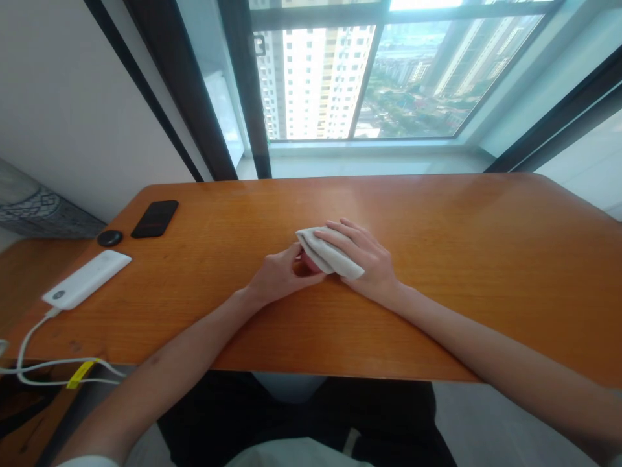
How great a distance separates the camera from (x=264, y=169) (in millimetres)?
724

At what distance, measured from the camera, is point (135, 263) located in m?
0.400

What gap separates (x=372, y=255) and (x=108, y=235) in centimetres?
60.4

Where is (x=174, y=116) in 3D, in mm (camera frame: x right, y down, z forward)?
(-349, -393, 462)

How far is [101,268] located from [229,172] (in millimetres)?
542

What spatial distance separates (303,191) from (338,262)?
380 millimetres

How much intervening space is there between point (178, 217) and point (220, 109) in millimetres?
1660

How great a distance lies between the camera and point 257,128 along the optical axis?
1.944 ft

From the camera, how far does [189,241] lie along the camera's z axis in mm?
450

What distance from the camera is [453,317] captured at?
295 mm

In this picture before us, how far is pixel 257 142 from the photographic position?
62.5 centimetres

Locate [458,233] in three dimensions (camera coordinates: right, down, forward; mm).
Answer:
(315, 0, 481)

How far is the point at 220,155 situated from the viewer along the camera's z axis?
0.645 metres

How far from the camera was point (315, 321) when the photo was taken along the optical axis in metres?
0.336

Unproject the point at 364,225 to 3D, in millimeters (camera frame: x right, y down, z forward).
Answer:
(121, -25, 487)

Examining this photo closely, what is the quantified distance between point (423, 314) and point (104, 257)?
0.607m

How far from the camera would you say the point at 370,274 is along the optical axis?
0.957ft

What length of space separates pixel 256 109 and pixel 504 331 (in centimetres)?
82.1
